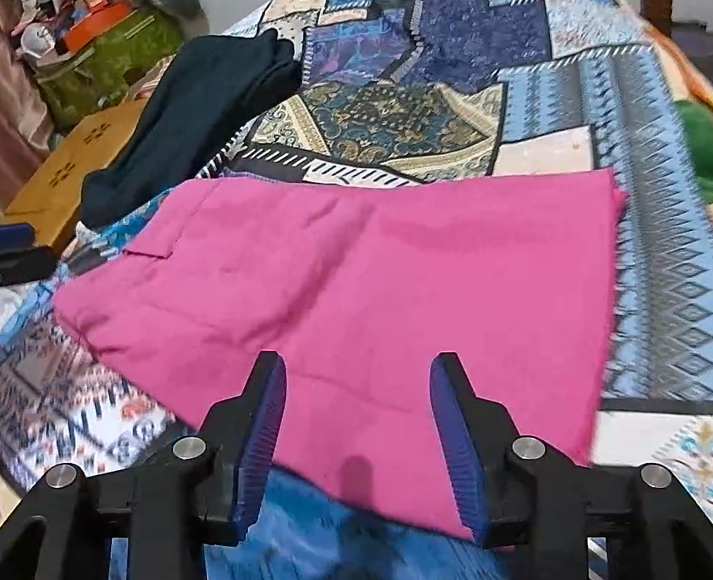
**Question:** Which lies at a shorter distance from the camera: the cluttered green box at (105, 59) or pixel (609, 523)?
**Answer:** Pixel (609, 523), I think.

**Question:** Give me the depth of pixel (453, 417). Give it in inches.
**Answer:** Its depth is about 3.8 inches.

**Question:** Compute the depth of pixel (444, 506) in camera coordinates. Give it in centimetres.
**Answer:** 15.1 centimetres from the camera.

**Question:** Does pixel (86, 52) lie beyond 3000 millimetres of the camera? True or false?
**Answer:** False

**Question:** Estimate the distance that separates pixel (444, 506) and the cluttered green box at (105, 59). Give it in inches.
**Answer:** Around 67.2 inches.

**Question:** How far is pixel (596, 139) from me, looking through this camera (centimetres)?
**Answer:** Its depth is about 31.5 centimetres.

